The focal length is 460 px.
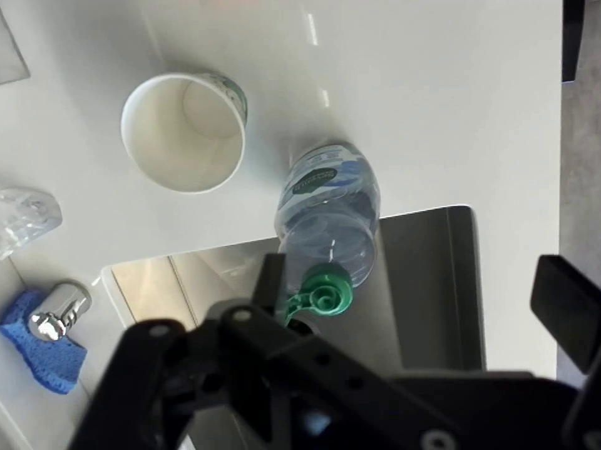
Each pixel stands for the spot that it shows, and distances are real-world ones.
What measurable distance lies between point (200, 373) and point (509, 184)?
1.368 ft

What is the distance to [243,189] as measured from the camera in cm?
47.0

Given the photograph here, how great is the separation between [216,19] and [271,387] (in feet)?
1.237

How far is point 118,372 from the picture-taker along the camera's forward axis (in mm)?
95

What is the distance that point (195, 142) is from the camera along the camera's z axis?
1.394 feet

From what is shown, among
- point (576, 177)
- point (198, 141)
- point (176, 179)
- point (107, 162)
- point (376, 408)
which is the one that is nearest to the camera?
point (376, 408)

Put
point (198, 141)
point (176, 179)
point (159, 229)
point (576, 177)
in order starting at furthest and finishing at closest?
point (576, 177), point (159, 229), point (198, 141), point (176, 179)

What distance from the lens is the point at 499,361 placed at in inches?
21.51

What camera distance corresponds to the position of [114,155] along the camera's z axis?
1.509ft

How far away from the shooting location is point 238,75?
1.379ft

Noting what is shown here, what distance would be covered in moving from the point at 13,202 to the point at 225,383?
1.427ft

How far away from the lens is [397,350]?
764 mm

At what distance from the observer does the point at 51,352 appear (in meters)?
0.516

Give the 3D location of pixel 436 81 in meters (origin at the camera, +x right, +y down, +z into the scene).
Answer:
(0.123, -0.131, 0.412)

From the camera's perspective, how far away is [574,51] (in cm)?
106.2

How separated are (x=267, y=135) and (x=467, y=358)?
0.540 metres

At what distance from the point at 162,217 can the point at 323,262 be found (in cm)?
27.2

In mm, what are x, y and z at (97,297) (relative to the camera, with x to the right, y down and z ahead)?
(-231, 83, 537)

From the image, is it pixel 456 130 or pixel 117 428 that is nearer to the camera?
pixel 117 428

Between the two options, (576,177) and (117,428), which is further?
(576,177)

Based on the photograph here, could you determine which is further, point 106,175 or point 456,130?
point 106,175

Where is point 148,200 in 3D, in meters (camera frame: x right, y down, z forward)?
(-0.156, -0.025, 0.479)

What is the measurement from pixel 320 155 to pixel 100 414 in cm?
34.4
